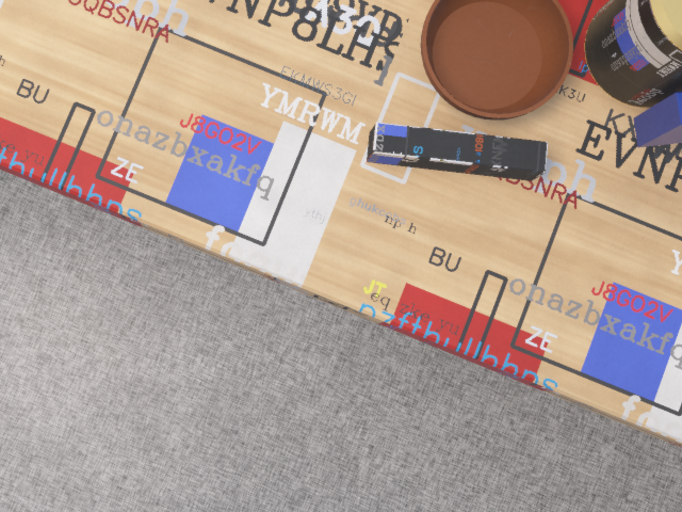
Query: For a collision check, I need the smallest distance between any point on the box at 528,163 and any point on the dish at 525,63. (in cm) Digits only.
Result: 1.1
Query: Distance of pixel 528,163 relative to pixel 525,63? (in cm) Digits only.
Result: 7.5
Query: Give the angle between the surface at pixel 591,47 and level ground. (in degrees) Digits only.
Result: 90
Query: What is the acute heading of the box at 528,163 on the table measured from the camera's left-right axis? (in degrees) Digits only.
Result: 6
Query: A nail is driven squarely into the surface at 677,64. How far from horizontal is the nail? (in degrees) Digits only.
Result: 0
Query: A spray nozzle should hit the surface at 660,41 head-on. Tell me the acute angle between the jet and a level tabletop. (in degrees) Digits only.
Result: 0
